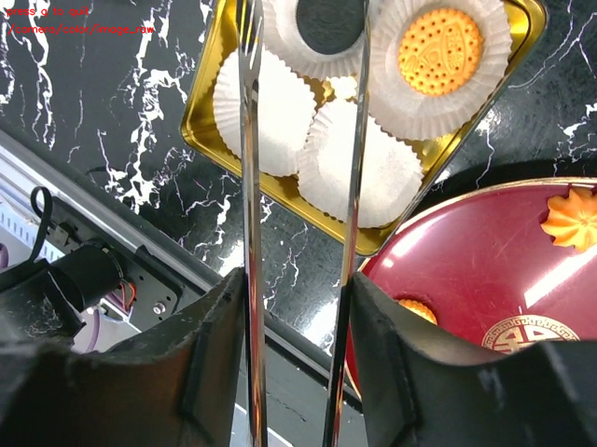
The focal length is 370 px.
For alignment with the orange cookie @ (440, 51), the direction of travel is right.
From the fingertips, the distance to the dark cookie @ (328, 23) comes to 18 centimetres.
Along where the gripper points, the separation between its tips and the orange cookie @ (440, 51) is 14 centimetres.
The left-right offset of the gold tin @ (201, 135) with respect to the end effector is 7 centimetres left.
